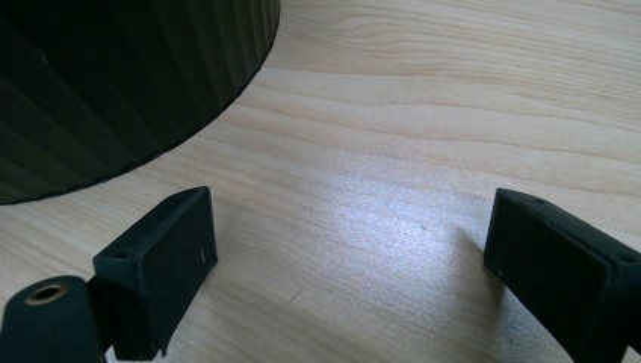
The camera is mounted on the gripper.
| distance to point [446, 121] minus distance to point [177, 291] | 0.056 metres |
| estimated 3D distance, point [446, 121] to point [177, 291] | 0.106 metres |
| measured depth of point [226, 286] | 0.095 metres |
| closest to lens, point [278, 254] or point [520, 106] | point [278, 254] |
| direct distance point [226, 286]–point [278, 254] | 0.018 metres |
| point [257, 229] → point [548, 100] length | 0.122 metres |
